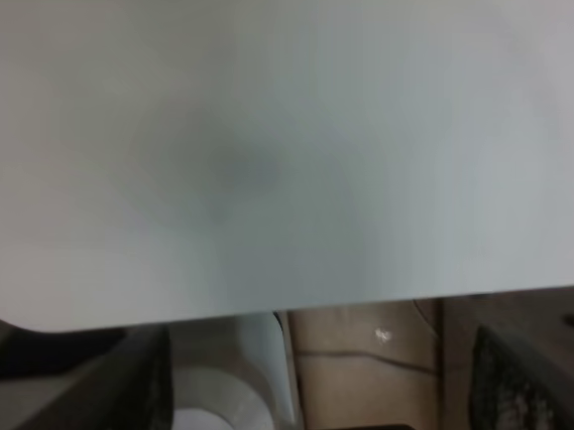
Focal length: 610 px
### Can you tell how far the spot at pixel (486, 133) is from the camera (centimeters)? Round it.
28

### Depth to the spot at pixel (360, 56), please. Measure in centimeters. Round it.
27

### What distance is the spot at pixel (204, 178) from the camera at (centimeters)? Round it.
29

### Estimate the distance between the camera and the spot at pixel (91, 227). Measure in centimeters. Round it.
30

### How far apart, point to point, are the spot at pixel (377, 54) and the spot at pixel (91, 227) (centimeters)? Round it.
16

### I want to know how far the spot at pixel (377, 54) is from the camera. Measure in centimeters. Round it.
27

